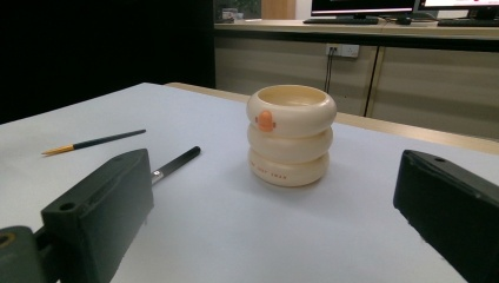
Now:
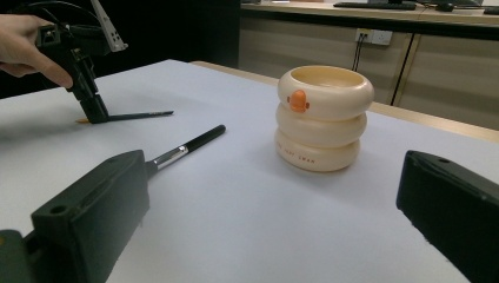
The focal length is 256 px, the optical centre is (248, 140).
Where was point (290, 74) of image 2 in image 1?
[257, 96]
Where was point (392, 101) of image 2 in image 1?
[365, 110]
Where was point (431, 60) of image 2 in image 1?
[397, 69]
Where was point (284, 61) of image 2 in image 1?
[260, 77]
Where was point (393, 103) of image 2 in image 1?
[367, 111]
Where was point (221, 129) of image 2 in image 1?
[196, 150]
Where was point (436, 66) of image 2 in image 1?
[402, 75]
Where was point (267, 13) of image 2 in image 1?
[240, 32]
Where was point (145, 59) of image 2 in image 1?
[120, 83]
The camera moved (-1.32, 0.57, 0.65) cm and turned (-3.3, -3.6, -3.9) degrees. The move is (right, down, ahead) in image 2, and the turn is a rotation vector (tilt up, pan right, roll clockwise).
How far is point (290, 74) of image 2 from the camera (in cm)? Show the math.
Match in image 1: (257, 96)
Lens distortion: small
Without the rotation = (257, 96) rotated by (3.3, 3.6, 3.9) degrees = (277, 82)
Shift in x = 277 - 290 = -13 px
Pixels from centre = 277 - 248 = 29 px
Depth = (focal length * move right - pixels from centre * move ahead) / shift = (256 * (-1.32) - 29 * 0.65) / (-13) = (-337.92 - 18.85) / (-13) = -356.77 / (-13) = 27.4 cm
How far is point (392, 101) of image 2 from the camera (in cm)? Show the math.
Match in image 1: (365, 110)
Lens distortion: small
Without the rotation = (365, 110) rotated by (3.3, 3.6, 3.9) degrees = (388, 103)
Shift in x = 388 - 392 = -4 px, too small to triangulate
Depth ≈ 140.3 cm
